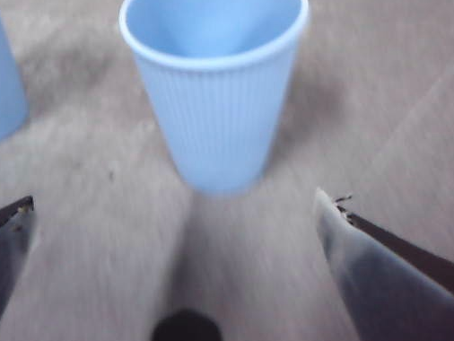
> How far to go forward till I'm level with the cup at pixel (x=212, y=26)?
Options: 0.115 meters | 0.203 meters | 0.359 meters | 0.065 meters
0.115 meters
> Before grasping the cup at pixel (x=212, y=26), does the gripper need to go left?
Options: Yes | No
No
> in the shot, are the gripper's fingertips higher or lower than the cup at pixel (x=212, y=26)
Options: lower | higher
lower
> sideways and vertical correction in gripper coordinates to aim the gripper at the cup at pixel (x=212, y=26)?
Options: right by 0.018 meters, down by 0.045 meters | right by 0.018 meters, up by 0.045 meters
right by 0.018 meters, up by 0.045 meters
